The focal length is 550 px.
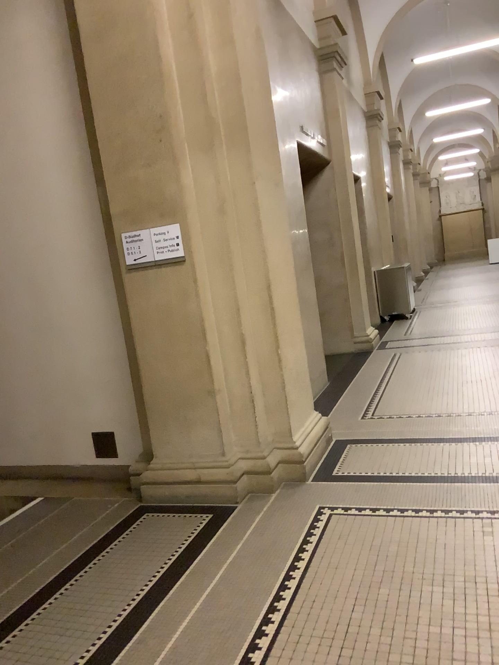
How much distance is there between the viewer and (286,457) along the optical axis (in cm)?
373

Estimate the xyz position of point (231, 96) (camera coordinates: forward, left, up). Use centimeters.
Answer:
(362, 13, 153)

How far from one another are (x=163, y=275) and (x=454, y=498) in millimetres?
2191

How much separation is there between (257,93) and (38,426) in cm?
308

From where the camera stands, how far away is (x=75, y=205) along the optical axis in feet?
13.3

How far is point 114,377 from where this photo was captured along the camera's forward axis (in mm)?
4164

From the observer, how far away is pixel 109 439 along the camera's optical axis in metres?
4.27

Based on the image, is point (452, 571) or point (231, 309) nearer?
point (452, 571)

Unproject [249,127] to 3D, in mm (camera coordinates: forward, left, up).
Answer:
(3740, 7, 1372)

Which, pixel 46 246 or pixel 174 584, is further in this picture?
pixel 46 246

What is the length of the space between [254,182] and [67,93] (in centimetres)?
150

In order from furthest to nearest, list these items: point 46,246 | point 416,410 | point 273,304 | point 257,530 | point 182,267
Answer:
point 416,410, point 46,246, point 273,304, point 182,267, point 257,530

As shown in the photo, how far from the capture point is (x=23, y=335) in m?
4.43

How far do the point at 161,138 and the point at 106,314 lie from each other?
136 centimetres

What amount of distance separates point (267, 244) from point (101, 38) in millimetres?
1628

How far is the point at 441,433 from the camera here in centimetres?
418

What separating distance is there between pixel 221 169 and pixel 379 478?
224cm

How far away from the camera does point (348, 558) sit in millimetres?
2691

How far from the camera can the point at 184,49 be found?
3441 mm

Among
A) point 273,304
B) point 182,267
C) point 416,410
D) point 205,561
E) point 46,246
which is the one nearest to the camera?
point 205,561

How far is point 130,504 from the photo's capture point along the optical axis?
379 centimetres

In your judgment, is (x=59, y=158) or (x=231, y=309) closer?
(x=231, y=309)

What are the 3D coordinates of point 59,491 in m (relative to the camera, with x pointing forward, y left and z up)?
(4.22, 1.45, -1.22)
